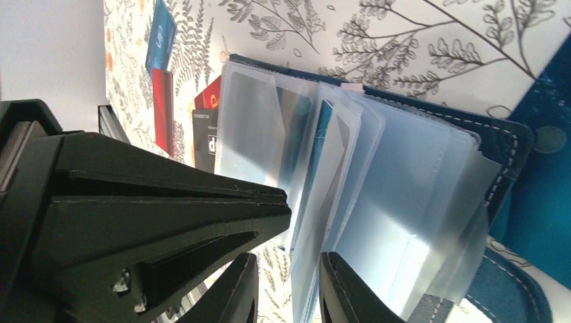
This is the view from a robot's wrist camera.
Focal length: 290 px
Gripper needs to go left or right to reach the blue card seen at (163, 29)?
left
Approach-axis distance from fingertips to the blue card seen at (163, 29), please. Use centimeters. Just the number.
22.5
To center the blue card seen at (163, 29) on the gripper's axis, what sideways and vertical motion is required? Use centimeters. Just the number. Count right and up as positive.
[-12.5, 7.0]
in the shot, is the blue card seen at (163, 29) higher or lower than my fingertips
higher
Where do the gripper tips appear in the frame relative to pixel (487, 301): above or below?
above
